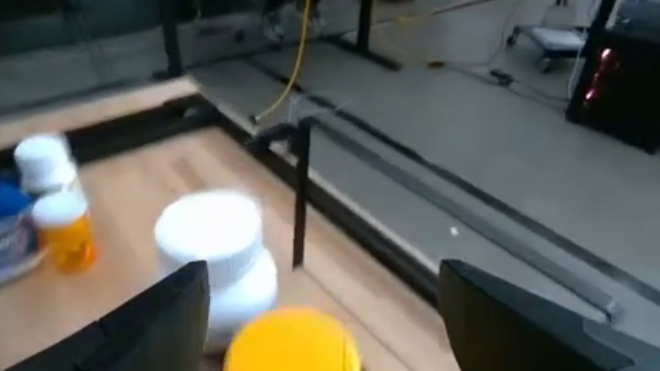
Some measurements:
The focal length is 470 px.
> Which direction, right or left, gets the white cap seen at <209, 225> over to the small white bottle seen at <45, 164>?
Left.
> To be at the white cap seen at <209, 225>, must the small white bottle go farther from the camera or closer to it?
Closer.
> Quick one: in the image, is the small white bottle down or up from the white cap seen at <209, 225>?
Up.
